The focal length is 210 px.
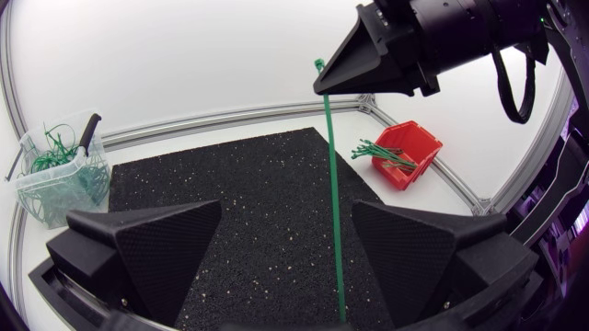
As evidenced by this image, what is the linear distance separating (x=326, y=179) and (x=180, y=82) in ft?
1.512

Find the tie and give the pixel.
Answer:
(335,201)

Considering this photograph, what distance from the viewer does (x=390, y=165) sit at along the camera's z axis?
49.3cm

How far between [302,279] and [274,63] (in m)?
0.573

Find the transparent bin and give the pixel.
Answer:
(55, 170)

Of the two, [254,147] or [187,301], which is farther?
[254,147]

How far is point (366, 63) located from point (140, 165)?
0.507 m

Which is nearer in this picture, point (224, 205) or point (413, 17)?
point (413, 17)

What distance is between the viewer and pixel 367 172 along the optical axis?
56.1 cm

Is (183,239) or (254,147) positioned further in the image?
(254,147)

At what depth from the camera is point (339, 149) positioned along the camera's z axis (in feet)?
2.040

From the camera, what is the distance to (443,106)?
586 mm

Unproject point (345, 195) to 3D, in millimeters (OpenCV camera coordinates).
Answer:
(139, 106, 464)

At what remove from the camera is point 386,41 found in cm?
9.8

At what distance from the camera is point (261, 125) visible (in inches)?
25.57

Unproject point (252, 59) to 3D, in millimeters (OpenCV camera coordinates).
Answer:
(-96, -264, 561)

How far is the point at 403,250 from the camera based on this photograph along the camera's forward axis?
0.203 feet

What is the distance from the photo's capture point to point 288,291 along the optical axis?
27.8 centimetres

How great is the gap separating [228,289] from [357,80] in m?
0.328
